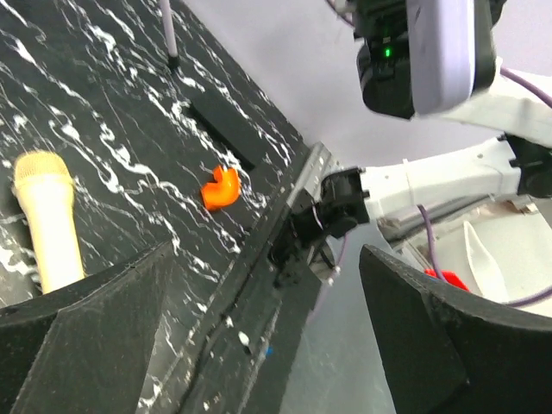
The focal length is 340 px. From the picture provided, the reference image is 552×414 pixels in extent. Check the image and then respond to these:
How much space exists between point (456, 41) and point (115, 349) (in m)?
0.15

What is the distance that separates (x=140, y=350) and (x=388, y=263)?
9.1 centimetres

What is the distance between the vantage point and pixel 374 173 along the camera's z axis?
48.8 centimetres

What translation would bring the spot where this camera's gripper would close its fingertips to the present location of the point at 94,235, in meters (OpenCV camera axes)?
(-0.182, 0.009, 0.204)

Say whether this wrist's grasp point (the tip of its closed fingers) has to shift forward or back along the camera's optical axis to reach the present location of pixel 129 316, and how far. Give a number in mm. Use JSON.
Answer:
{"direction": "back", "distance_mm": 44}

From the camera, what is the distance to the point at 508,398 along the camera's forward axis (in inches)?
2.46

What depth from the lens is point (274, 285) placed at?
50.4cm

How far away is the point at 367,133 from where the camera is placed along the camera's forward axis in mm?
753

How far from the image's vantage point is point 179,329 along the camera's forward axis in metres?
0.37

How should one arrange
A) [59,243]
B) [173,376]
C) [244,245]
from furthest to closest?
[244,245]
[173,376]
[59,243]

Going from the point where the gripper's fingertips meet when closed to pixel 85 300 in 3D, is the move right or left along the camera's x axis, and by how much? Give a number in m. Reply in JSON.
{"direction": "left", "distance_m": 0.043}

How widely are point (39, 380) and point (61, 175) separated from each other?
11.56 inches

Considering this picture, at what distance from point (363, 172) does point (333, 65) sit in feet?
0.97

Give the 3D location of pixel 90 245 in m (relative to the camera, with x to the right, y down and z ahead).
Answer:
(-0.185, 0.037, 0.345)

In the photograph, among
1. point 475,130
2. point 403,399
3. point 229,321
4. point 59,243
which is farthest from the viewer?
point 475,130

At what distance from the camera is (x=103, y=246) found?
1.162 ft

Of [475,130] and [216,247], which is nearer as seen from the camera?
[216,247]

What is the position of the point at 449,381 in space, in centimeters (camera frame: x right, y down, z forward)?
(4.2, 4.0, 7.7)

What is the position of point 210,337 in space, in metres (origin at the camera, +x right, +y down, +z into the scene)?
(-0.070, 0.151, 0.399)

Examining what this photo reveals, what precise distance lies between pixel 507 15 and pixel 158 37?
0.58 metres

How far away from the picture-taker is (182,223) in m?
0.44

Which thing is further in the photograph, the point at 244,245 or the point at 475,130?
the point at 475,130

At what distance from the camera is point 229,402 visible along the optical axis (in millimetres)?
376

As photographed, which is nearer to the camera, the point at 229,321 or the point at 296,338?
the point at 229,321

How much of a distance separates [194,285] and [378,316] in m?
0.32

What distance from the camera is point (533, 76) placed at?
0.35 metres

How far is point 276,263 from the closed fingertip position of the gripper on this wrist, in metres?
0.38
